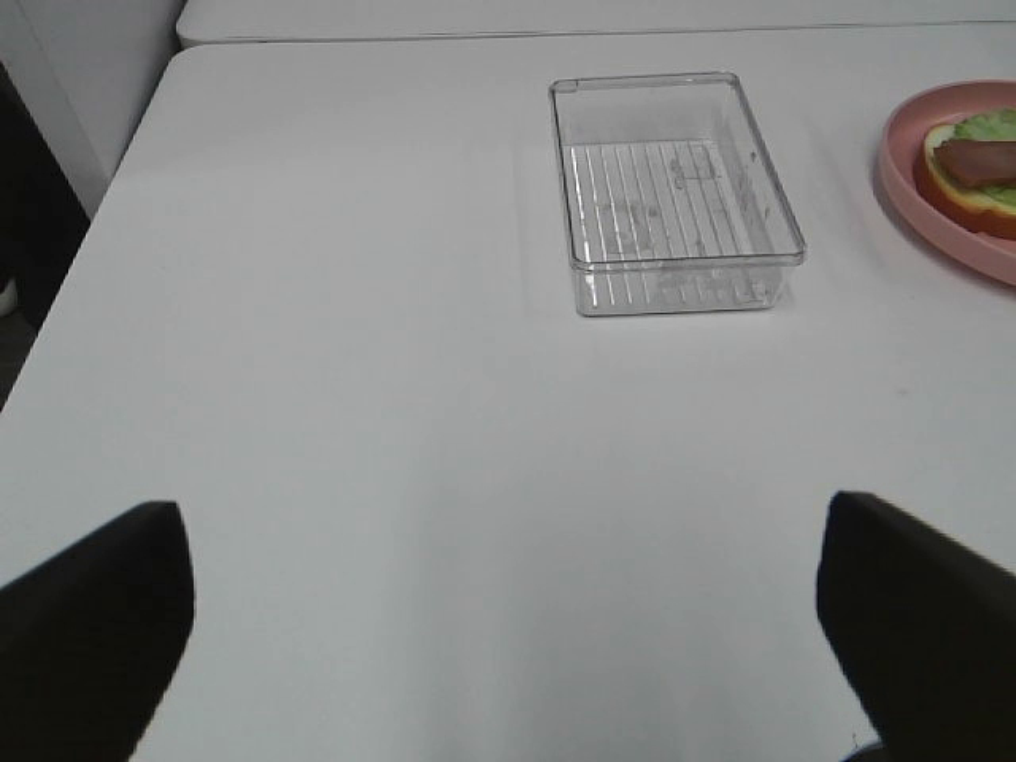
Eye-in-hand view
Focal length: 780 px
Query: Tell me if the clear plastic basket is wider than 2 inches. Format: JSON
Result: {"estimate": true}
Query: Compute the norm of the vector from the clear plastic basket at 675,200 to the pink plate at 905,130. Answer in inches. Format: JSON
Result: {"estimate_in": 6.9}
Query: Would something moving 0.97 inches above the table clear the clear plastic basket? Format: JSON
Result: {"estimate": false}
